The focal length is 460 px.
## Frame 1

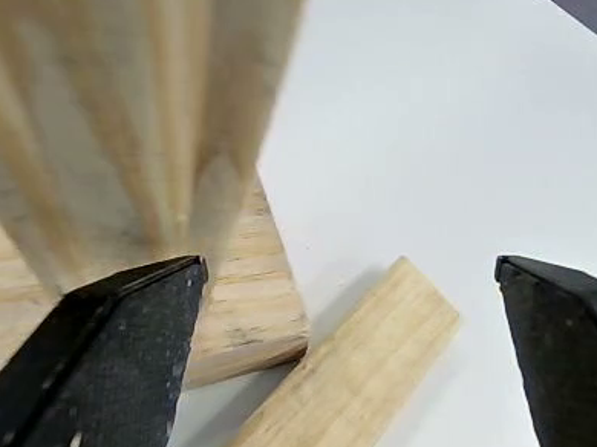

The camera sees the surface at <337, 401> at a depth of 15.6 cm.
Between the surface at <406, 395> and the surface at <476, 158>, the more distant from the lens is the surface at <476, 158>.
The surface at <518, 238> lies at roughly 22.4 cm from the camera.
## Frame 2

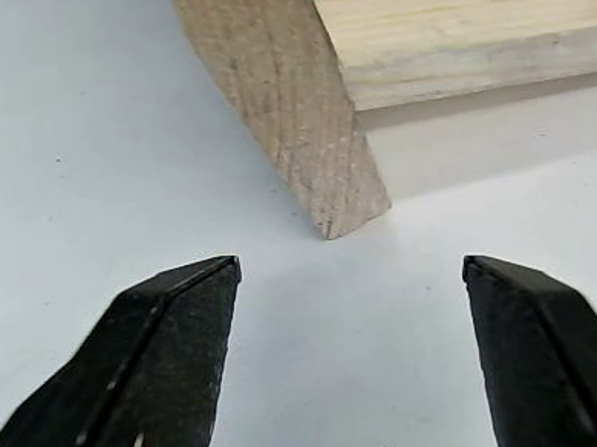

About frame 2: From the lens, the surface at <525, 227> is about 13.4 cm away.
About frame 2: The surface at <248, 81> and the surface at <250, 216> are 6.1 cm apart.
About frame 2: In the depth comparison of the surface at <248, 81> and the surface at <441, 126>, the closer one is the surface at <248, 81>.
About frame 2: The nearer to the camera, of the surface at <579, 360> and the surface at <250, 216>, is the surface at <579, 360>.
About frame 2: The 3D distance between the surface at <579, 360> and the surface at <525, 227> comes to 8.7 cm.
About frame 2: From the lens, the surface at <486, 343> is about 8.6 cm away.
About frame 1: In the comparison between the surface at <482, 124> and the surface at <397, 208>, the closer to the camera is the surface at <397, 208>.
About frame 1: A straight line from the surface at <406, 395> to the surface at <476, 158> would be 14.7 cm long.
